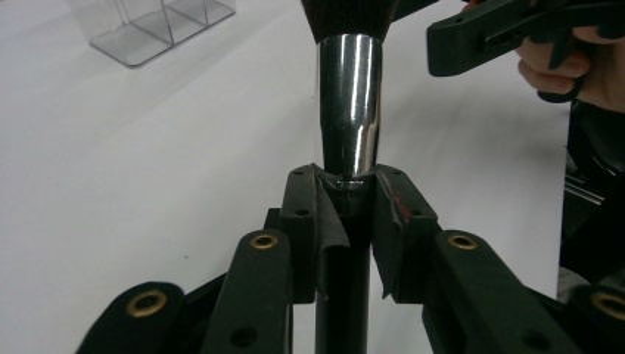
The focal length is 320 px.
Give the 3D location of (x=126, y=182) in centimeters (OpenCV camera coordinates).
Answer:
(-11.6, 0.3, 19.8)

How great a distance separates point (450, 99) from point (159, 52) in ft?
0.832

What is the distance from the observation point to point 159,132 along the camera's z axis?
8.81 inches

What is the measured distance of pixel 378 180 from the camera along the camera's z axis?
84 mm

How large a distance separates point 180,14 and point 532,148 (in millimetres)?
311

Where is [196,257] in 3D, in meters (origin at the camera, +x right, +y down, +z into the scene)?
(-0.064, 0.044, 0.175)

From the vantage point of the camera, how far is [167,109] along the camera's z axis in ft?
0.777

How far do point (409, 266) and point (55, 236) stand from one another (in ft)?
0.633

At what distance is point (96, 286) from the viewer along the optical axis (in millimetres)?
161

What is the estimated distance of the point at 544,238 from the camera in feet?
0.679

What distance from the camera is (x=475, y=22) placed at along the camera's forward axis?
121 millimetres

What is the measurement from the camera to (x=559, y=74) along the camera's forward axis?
219mm

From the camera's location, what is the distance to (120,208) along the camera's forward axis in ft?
0.613

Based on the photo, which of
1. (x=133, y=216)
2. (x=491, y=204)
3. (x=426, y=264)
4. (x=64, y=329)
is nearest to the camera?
(x=426, y=264)

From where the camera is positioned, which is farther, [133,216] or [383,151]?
[383,151]

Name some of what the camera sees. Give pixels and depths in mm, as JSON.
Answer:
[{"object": "brush", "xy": [351, 111], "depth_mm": 82}]

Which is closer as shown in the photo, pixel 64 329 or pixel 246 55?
pixel 64 329
